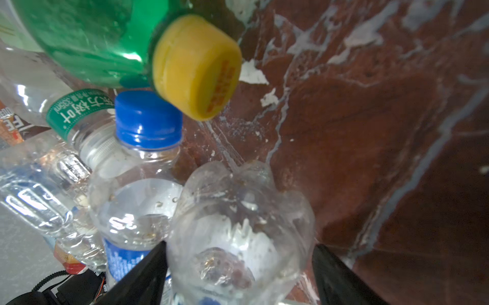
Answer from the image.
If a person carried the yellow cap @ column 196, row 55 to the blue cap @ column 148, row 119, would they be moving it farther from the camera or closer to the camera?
Farther.

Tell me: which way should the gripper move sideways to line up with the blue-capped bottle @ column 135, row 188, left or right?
Left.

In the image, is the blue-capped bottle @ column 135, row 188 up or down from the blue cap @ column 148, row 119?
Down.

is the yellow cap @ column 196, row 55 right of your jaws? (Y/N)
N.

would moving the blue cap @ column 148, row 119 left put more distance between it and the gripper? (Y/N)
Y.

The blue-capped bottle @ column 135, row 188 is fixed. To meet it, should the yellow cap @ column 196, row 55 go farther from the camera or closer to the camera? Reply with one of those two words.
Farther.

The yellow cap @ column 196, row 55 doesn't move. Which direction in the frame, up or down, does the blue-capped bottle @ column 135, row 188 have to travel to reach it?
Up.

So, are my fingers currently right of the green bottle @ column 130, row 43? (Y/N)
Y.

